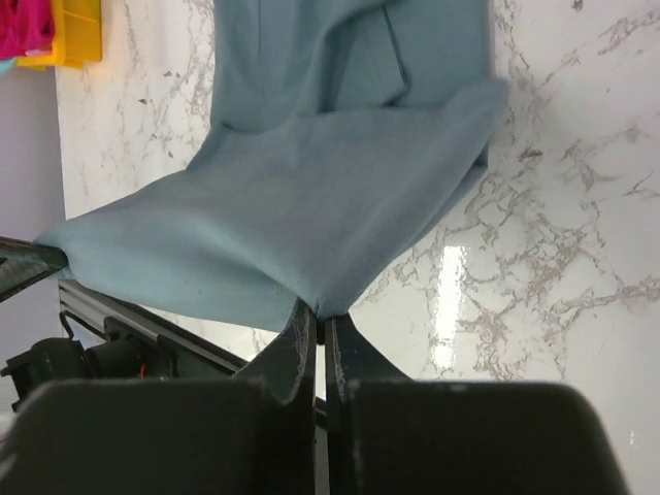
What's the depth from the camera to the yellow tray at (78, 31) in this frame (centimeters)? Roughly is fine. Approximately 52 cm.
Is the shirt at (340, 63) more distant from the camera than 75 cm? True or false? False.
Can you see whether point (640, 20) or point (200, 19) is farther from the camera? Point (200, 19).
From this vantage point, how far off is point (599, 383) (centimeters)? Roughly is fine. Approximately 24 cm.
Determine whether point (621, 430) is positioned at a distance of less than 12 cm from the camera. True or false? False.
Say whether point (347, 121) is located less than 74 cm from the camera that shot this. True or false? True.
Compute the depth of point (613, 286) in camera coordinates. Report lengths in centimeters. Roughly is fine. Approximately 23 cm.
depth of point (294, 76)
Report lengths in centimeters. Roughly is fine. Approximately 34 cm.
